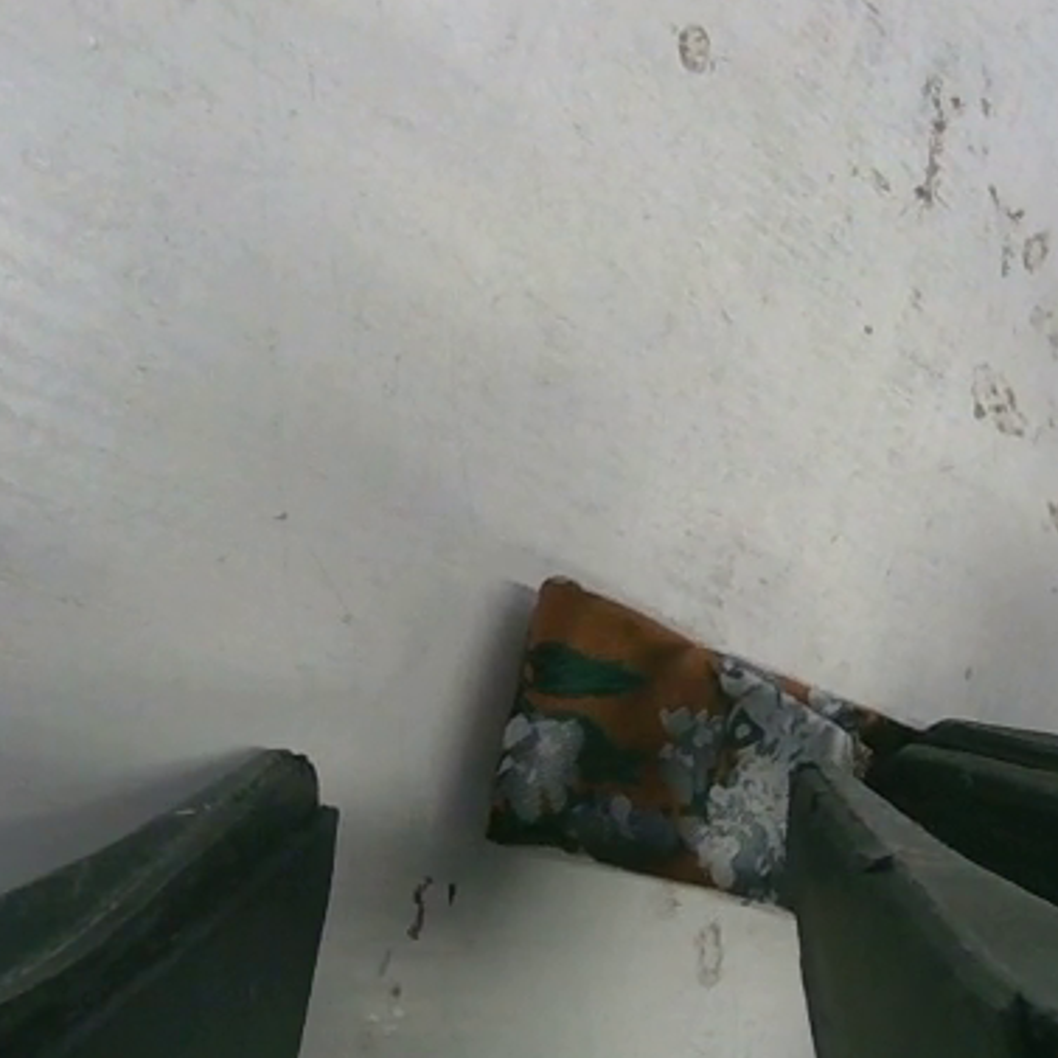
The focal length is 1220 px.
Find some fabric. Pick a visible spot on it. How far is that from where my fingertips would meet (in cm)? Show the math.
Where the fingertips would meet: pixel (546, 779), depth: about 14.9 cm
Fabric: pixel (666, 736), depth: about 18.4 cm
Forward = object depth - fingertip depth = 18.4 - 14.9 = 3.5 cm
Right of the fingertips: about 1.7 cm
Down from the fingertips: about -0.2 cm
Total distance = sqrt(forward^2 + right^2 + down^2) = sqrt(3.5^2 + 1.7^2 + (-0.2)^2) = 3.9 cm
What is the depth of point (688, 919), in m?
0.205
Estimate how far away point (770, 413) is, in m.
0.200
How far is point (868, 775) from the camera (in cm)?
22.0
